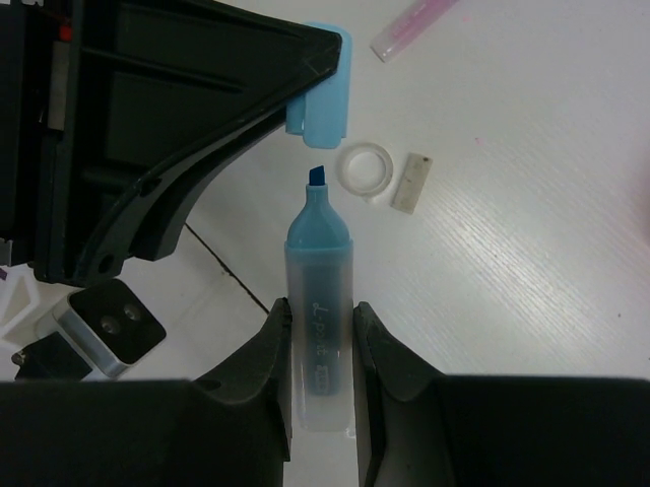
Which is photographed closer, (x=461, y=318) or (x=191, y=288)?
(x=461, y=318)

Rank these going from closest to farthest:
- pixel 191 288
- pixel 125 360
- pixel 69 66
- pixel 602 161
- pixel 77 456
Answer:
pixel 77 456 → pixel 69 66 → pixel 125 360 → pixel 602 161 → pixel 191 288

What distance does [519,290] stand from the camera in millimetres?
363

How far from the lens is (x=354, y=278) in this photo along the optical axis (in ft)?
1.282

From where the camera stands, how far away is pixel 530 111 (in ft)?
1.152

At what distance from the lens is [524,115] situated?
13.87 inches

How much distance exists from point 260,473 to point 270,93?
0.110m

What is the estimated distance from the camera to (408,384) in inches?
2.82

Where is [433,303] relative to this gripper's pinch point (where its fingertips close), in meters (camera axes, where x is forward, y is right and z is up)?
(0.230, 0.100, -0.031)

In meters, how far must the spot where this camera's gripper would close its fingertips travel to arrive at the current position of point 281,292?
0.263

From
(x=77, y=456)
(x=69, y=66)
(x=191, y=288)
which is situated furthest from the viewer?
(x=191, y=288)

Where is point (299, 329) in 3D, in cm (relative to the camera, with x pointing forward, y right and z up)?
(13.9, -1.1, -2.9)

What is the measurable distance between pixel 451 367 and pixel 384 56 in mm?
300

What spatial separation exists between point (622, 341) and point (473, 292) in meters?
0.133

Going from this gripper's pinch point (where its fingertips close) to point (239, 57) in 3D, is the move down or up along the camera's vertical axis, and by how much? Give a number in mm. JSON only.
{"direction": "up", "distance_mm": 85}

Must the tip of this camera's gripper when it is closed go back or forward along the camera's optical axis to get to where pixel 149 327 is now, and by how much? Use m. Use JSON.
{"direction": "forward", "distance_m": 0.046}

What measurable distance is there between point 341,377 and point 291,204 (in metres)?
0.269

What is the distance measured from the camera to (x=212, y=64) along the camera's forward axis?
0.130m

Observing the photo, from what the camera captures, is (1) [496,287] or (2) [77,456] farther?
(1) [496,287]

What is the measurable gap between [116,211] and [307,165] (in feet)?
0.901

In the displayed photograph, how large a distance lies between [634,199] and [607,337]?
0.404 feet

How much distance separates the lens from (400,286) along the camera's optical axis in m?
0.383

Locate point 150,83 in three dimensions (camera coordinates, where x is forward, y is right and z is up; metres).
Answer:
(0.130, -0.059, 0.054)

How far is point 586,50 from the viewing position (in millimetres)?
339

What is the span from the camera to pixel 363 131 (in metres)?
0.379

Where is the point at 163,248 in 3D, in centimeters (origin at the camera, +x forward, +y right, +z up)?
(18.1, -7.6, -0.1)

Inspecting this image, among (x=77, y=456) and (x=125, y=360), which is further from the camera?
(x=125, y=360)
